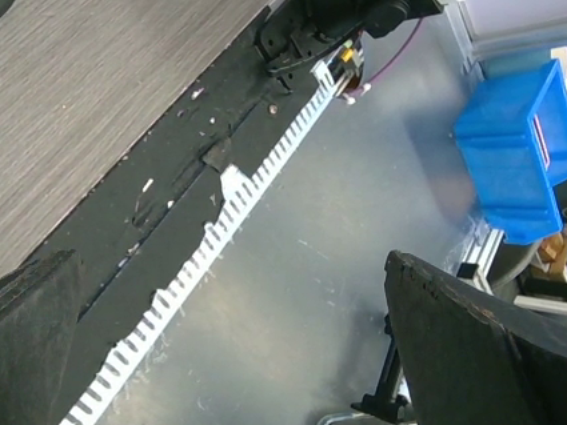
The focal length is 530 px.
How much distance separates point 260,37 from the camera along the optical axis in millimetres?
494

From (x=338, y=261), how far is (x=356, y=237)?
0.141 feet

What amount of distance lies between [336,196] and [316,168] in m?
0.046

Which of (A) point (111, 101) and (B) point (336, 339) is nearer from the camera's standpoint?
(A) point (111, 101)

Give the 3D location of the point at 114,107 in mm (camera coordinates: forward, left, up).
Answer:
(394, 131, 82)

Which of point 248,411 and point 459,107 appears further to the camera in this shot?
point 459,107

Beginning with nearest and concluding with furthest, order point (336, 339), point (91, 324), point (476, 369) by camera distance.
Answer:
point (476, 369), point (91, 324), point (336, 339)

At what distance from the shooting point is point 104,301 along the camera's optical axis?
1.294 feet

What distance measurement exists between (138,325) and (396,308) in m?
0.318

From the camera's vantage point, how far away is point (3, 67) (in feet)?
1.095

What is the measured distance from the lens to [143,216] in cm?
41.7

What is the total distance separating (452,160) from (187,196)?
0.487m

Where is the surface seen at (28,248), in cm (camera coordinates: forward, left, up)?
(35.3, 17.7, -2.5)

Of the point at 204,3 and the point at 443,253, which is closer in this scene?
the point at 204,3

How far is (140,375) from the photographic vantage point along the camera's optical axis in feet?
1.379

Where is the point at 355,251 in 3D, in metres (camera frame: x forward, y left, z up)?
(0.626, -0.084, -0.045)

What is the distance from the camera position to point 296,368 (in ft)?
1.831

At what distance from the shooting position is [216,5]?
464 mm

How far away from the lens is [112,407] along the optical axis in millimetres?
403

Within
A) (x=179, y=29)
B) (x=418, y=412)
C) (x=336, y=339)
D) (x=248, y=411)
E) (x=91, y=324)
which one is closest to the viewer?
(x=418, y=412)

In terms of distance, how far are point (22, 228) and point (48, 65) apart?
0.116m

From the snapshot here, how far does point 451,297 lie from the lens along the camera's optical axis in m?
0.108

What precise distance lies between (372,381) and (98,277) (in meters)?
0.400
